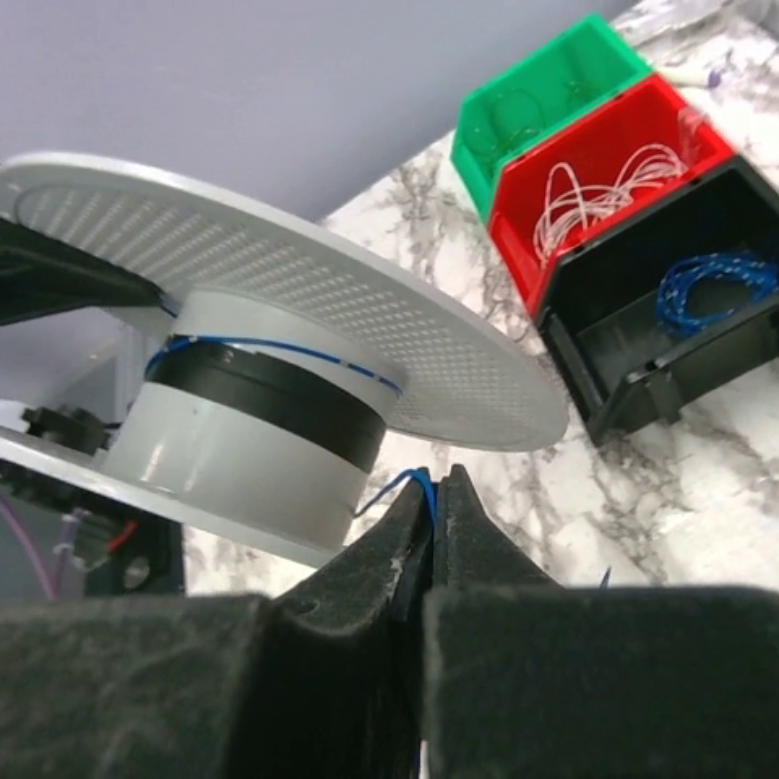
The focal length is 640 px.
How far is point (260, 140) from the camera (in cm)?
71.6
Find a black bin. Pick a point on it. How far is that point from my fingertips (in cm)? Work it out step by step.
Where the fingertips would meet: at (444, 477), depth ≈ 14.9 cm
Black bin: at (638, 393), depth ≈ 39.9 cm
Ahead = object depth - fingertip depth = 39.9 - 14.9 = 25.0 cm
Right of the fingertips ≈ 11.2 cm
Down from the fingertips ≈ -2.0 cm
Straight-line distance = √(ahead² + right² + down²) = √(25.0² + 11.2² + (-2.0)²) = 27.5 cm
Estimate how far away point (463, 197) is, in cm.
65.6
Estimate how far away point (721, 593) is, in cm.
3.4
